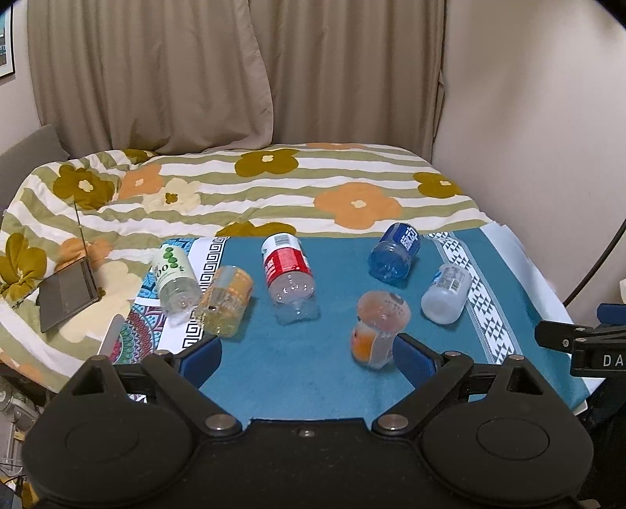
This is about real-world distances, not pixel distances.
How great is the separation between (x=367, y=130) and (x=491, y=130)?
659 millimetres

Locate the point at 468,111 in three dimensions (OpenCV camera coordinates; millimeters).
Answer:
(676, -669, 948)

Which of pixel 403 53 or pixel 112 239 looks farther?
pixel 403 53

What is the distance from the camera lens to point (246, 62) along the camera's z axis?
0.953m

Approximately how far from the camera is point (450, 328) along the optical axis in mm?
363

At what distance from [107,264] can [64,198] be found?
17.15 inches

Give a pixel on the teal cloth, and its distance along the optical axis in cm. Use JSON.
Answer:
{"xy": [313, 376], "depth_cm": 32.2}

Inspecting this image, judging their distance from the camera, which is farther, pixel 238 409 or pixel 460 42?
pixel 460 42

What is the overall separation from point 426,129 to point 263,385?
4.627 ft

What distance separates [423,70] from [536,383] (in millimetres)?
1503

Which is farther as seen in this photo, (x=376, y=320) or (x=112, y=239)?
(x=112, y=239)

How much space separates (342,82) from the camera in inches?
45.01

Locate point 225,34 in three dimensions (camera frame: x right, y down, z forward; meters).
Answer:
(-0.344, -0.999, 0.890)

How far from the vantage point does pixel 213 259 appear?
0.462 meters

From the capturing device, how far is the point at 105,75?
2.968 feet

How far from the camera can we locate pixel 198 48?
0.932m

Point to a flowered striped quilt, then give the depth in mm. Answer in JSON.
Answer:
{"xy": [274, 188], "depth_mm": 960}

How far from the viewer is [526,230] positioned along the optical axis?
30.95 inches

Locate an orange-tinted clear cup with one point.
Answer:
(380,327)

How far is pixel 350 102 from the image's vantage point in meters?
1.241
